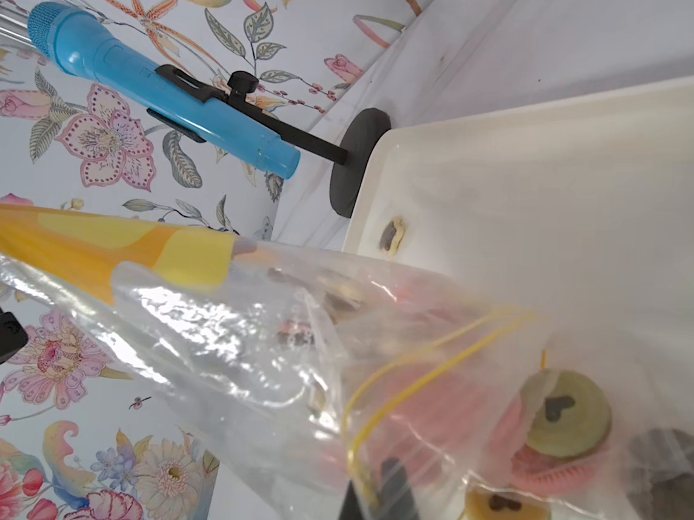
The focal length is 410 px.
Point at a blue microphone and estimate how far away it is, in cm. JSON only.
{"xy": [65, 31], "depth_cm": 31.7}
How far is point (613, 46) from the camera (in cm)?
18.8
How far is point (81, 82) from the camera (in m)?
0.691
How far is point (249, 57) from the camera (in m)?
0.598
